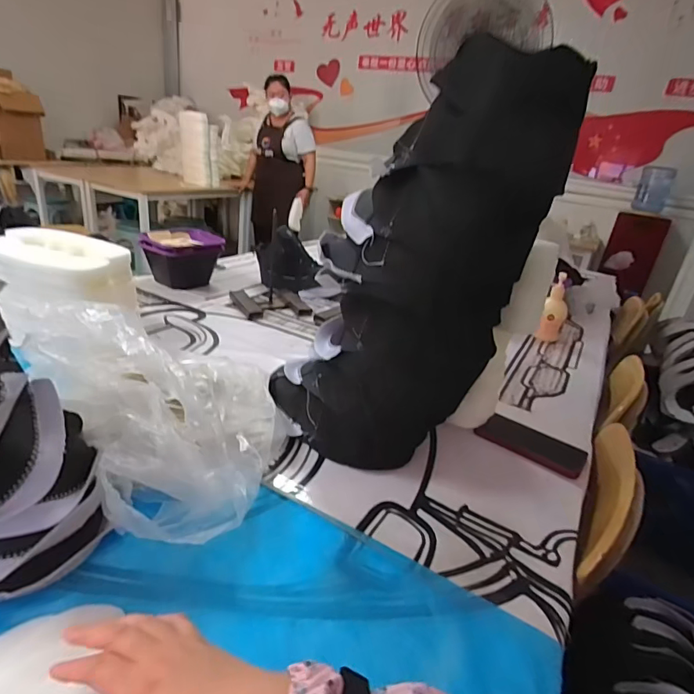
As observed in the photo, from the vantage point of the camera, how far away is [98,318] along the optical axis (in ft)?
1.86

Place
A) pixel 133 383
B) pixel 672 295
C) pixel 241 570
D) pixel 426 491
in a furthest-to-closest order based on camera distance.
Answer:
1. pixel 672 295
2. pixel 426 491
3. pixel 133 383
4. pixel 241 570

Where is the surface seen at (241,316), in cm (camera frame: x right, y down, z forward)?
(-25.6, -7.4, 109.9)

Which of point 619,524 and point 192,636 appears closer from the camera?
point 192,636

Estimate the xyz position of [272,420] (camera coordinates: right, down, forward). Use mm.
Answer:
(-105, 104, 644)

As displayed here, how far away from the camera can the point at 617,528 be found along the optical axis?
1.782ft

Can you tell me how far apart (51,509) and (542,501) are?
1.934 ft

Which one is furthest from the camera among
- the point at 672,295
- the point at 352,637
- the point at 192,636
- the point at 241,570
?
the point at 672,295

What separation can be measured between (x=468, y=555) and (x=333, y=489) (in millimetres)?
184

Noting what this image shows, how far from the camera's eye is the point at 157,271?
1.21 metres

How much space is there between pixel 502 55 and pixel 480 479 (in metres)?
0.51

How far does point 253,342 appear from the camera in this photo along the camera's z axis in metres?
0.98

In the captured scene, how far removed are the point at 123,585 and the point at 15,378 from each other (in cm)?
23.5

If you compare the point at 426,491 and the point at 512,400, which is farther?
the point at 512,400

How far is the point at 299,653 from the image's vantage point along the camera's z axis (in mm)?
400

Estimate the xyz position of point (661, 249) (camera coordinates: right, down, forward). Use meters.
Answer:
(1.597, -0.497, 2.311)

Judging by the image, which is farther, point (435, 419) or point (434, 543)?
point (435, 419)

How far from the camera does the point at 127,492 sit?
0.52 meters

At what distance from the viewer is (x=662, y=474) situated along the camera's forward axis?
1.21m

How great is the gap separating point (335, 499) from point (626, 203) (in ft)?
8.53

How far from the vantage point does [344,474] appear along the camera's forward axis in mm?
634

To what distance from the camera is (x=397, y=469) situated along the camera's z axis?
0.66 metres

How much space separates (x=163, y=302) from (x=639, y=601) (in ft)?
4.07
